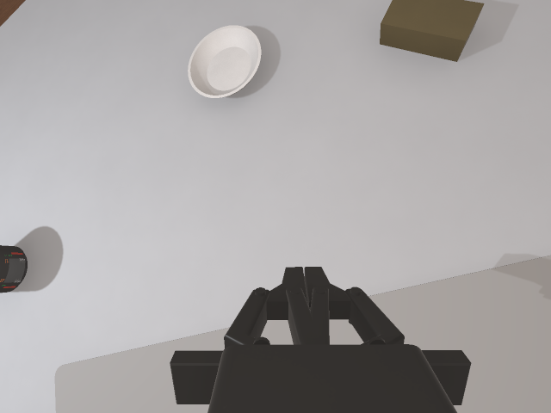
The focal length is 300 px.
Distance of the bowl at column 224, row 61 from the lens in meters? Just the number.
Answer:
0.317
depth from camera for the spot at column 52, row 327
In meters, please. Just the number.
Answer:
0.320
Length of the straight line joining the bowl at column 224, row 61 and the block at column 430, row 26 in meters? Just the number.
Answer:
0.194
